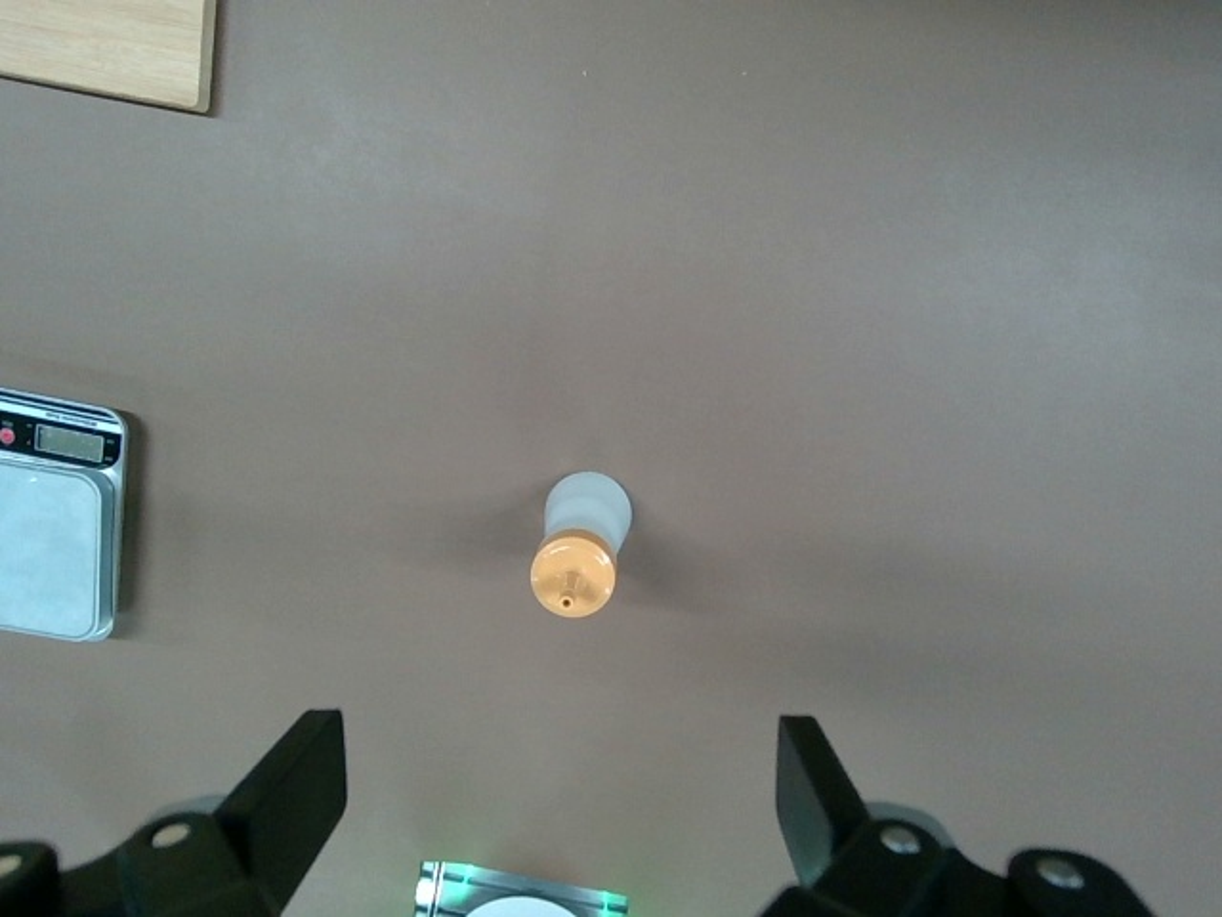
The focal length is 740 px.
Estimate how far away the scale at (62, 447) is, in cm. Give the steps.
True size ≈ 19.7 cm
Edge pixels: (63, 402), (63, 639)
Size in pixels = 639 - 402 = 237 px
Depth = focal length · true size / size in pixels = 740 · 19.7 / 237 = 61.5 cm
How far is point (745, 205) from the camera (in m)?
0.562
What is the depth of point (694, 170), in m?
0.557
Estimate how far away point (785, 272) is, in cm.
57.0
